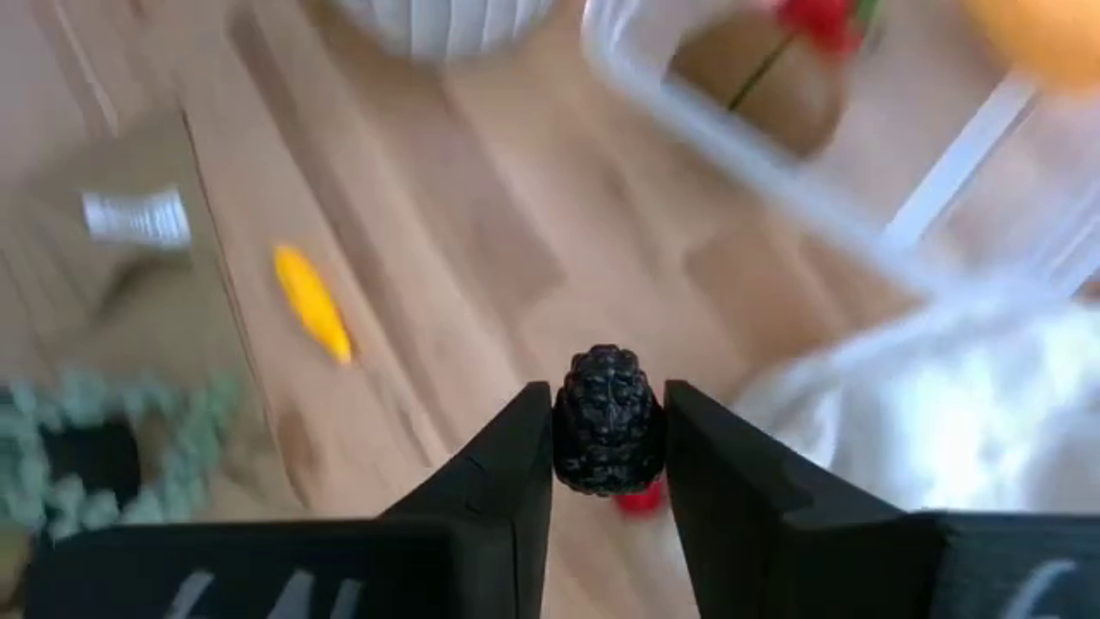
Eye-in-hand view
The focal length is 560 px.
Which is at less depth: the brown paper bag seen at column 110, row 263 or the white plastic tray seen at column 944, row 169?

the white plastic tray

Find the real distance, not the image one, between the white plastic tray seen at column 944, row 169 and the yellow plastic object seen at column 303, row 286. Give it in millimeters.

281 millimeters

